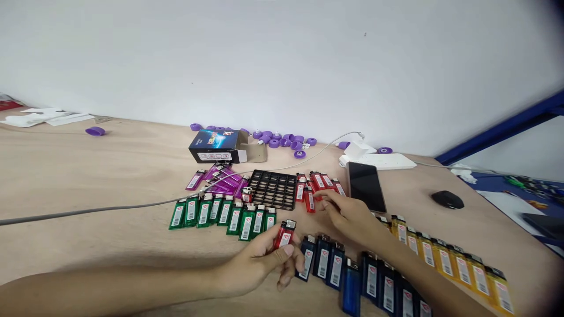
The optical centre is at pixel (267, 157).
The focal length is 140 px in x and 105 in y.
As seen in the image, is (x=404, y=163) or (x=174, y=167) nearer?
(x=174, y=167)

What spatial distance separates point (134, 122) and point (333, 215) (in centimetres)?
81.9

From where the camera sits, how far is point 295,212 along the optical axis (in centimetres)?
30.6

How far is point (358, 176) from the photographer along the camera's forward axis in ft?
2.828

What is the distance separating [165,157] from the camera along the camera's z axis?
1.375 feet

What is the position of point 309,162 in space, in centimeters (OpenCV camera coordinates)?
(13.6, 2.2, 43.7)

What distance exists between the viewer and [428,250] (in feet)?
0.835

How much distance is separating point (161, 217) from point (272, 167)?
0.290 metres

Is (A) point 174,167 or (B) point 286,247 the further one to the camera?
(A) point 174,167

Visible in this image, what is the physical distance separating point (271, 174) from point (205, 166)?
200 millimetres

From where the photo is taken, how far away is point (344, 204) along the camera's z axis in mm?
232

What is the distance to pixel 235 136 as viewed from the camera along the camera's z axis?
0.406m

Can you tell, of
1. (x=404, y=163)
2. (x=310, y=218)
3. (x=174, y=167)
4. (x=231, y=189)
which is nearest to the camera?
(x=310, y=218)

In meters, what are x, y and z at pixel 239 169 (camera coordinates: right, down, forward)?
(-0.079, 0.046, 0.389)

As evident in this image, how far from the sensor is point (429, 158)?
53.0cm

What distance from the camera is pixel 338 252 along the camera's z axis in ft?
0.789

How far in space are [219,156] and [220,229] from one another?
0.227 meters

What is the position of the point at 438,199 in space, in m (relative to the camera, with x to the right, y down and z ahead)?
(0.457, 0.148, 0.363)

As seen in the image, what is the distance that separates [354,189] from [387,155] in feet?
1.683

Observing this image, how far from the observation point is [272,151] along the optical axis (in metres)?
0.476

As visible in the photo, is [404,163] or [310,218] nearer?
[310,218]

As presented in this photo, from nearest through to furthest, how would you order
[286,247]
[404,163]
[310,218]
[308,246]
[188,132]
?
[286,247]
[308,246]
[310,218]
[404,163]
[188,132]

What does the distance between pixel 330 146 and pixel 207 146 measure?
0.436 meters
